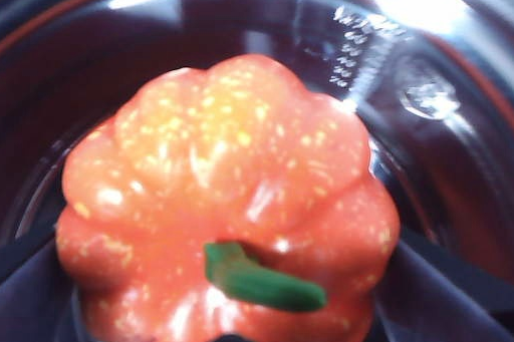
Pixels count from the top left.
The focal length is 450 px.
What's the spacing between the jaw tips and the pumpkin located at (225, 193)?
Around 4.9 centimeters to the pumpkin located at (225, 193).
